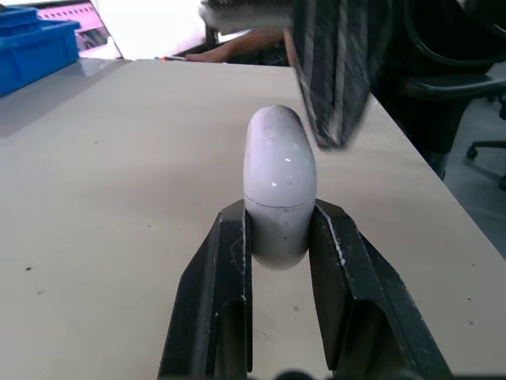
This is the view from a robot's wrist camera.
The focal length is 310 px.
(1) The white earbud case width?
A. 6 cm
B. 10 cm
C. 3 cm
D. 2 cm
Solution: D. 2 cm
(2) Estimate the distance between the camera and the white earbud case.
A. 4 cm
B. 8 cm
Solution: B. 8 cm
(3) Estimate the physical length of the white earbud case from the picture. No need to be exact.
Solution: 5 cm.
